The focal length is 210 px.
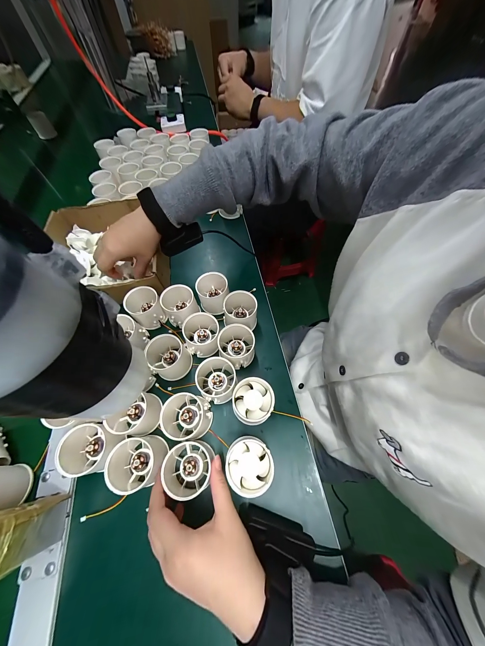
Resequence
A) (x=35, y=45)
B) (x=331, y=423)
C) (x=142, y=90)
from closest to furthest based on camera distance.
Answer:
(x=331, y=423), (x=142, y=90), (x=35, y=45)

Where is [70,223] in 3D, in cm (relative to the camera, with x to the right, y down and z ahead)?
(-34.2, -19.9, 41.9)

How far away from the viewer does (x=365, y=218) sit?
23.9 cm

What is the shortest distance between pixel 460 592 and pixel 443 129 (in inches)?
15.30

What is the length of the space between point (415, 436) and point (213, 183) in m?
0.36

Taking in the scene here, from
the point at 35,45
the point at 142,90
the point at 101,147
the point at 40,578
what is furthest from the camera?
the point at 35,45

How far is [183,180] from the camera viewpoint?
285mm

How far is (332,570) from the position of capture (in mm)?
224

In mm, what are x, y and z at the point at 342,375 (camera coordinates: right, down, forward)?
(132, 69, 279)

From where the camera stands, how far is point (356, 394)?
25.1 centimetres

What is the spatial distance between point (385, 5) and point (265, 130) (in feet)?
1.59

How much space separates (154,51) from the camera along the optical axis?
111.7 cm

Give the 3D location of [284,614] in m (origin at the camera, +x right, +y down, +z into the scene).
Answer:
(0.032, 0.226, 0.164)

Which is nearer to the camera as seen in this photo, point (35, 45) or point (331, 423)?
point (331, 423)

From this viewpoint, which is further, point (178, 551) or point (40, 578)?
point (40, 578)

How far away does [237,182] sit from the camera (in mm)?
288

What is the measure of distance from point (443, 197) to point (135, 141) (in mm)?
710

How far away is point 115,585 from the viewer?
22.7 cm

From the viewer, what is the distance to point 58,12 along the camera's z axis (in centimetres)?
47.7

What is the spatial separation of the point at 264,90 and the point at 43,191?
1.12 metres

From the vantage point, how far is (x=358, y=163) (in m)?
0.22

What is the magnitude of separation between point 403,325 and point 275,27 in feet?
2.95

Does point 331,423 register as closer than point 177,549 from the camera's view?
No
